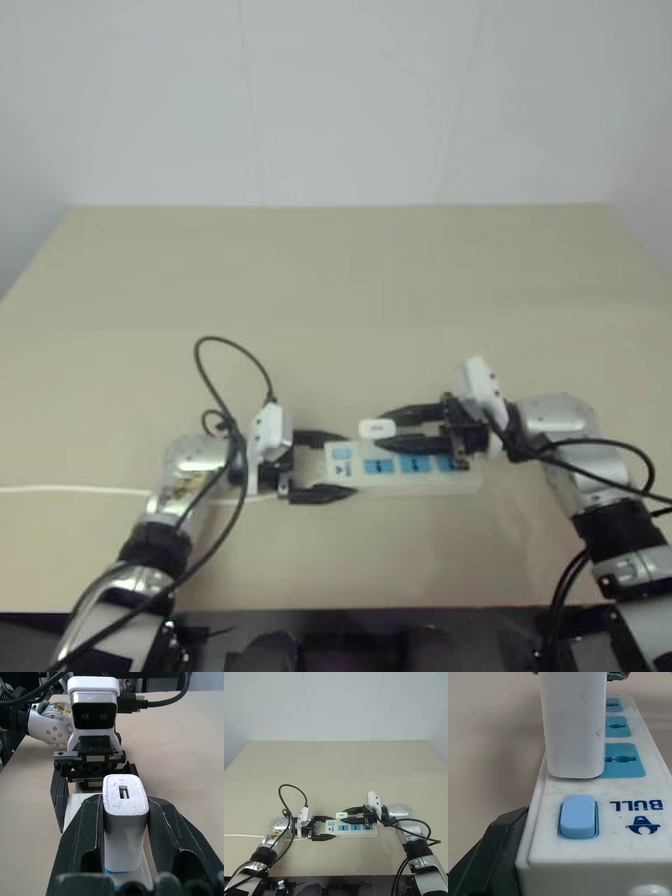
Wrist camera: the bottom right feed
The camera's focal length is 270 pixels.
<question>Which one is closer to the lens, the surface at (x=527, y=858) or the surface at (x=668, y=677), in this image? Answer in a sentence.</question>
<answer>Of the two, the surface at (x=527, y=858) and the surface at (x=668, y=677), the one nearest the camera is the surface at (x=527, y=858).</answer>
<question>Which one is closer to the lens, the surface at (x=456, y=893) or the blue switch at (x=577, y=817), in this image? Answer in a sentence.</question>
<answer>Of the two, the surface at (x=456, y=893) and the blue switch at (x=577, y=817), the one nearest the camera is the surface at (x=456, y=893).</answer>
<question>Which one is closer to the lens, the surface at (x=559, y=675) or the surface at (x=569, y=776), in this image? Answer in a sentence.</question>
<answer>Of the two, the surface at (x=559, y=675) and the surface at (x=569, y=776), the one nearest the camera is the surface at (x=559, y=675).</answer>
